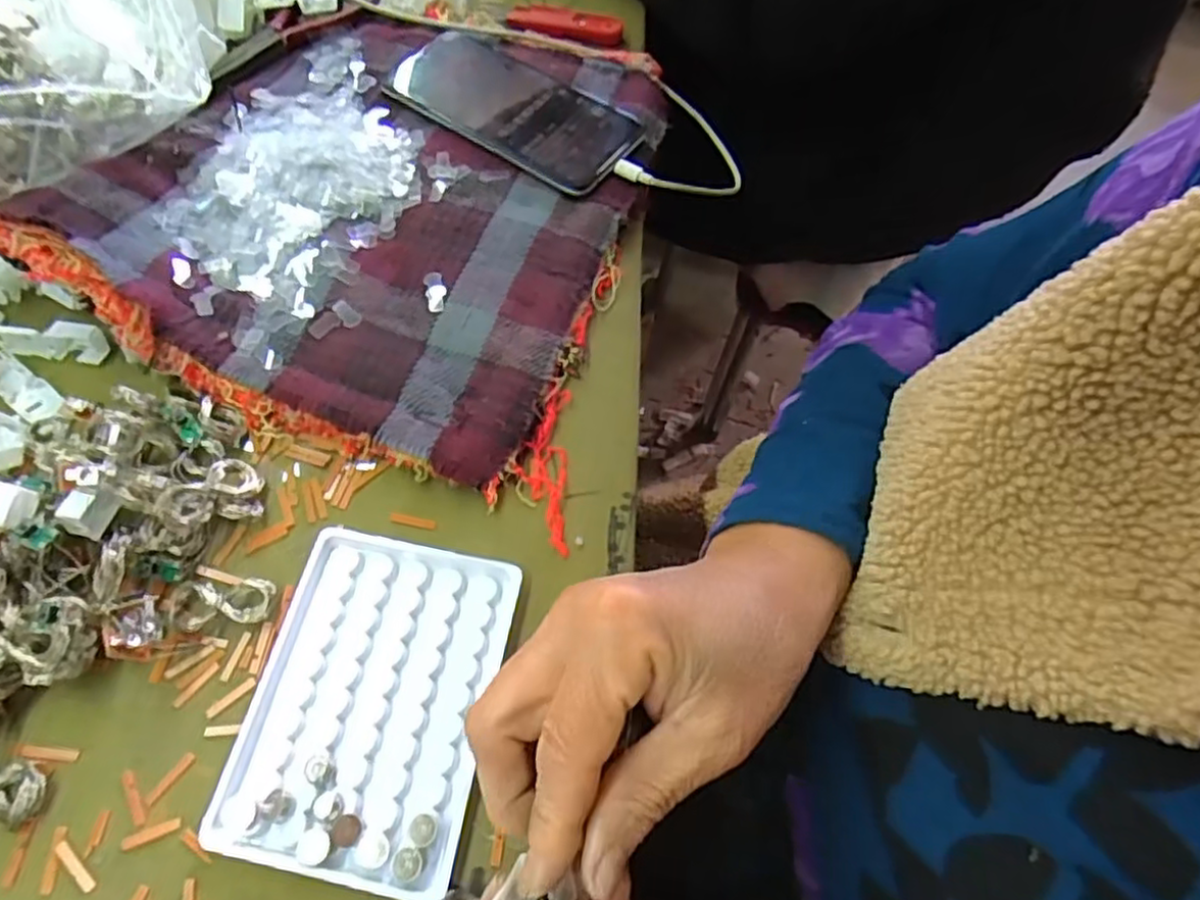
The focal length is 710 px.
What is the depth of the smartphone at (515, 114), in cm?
45.2
